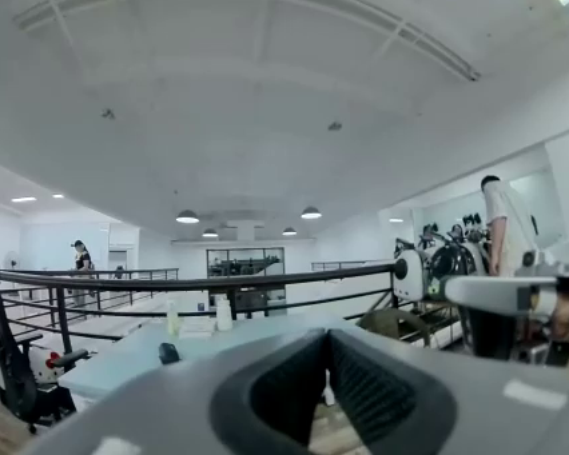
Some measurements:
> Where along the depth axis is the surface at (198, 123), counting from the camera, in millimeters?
3543 mm
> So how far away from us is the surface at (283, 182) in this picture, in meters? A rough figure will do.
5.97 m
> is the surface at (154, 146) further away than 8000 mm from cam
nope
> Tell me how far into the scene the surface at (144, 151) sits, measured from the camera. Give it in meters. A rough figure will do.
4.10 m
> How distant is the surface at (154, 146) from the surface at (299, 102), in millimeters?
3210 mm
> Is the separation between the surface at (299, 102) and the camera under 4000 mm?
yep
